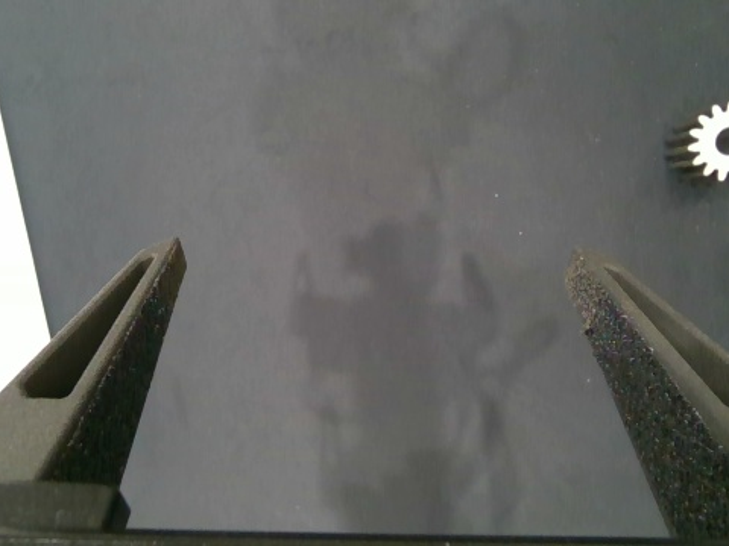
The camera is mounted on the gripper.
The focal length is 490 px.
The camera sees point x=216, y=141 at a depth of 323 mm.
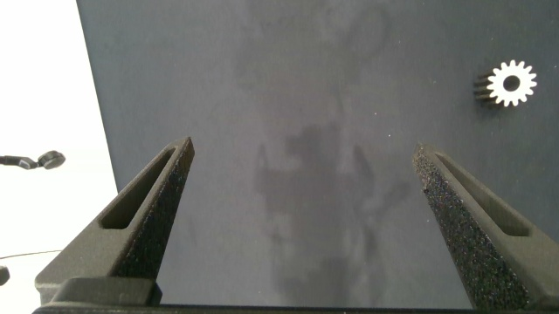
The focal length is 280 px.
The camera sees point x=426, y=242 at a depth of 318 mm.
